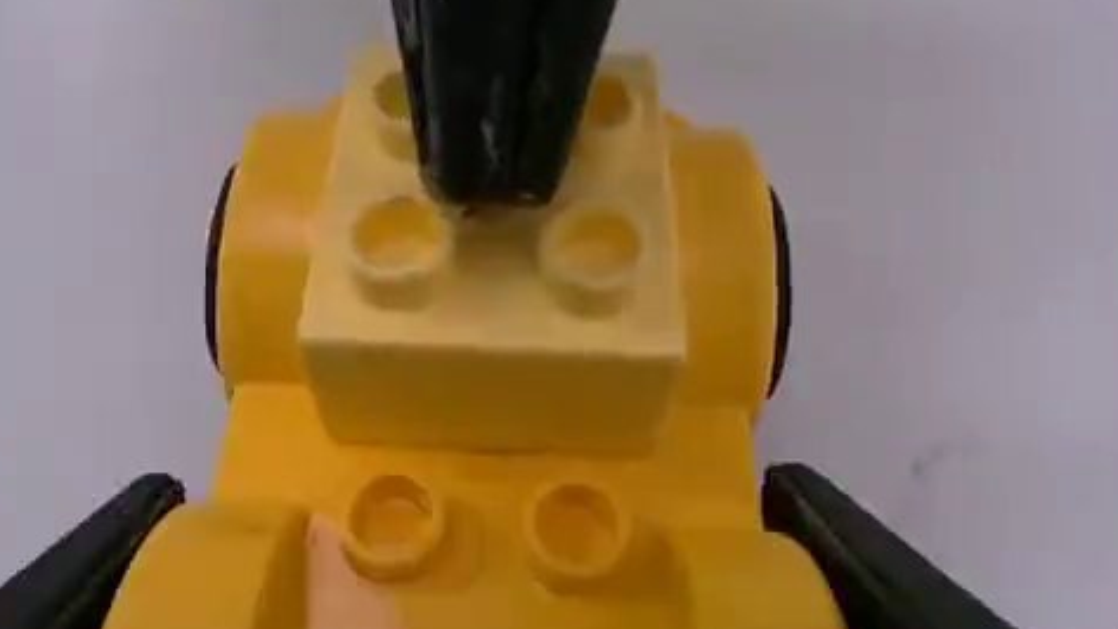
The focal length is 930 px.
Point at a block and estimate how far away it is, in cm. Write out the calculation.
Location: (521, 327)
Opposite edges: (313, 247), (676, 257)
Apparent span = sqrt((676 - 313)^2 + (257 - 247)^2) = 363 px
True span ≈ 3.1 cm
Depth = focal length * true span / apparent span = 930 * 3.1 / 363 = 7.9 cm
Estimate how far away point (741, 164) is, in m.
0.096
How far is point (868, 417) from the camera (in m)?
0.113
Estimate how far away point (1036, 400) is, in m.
0.114
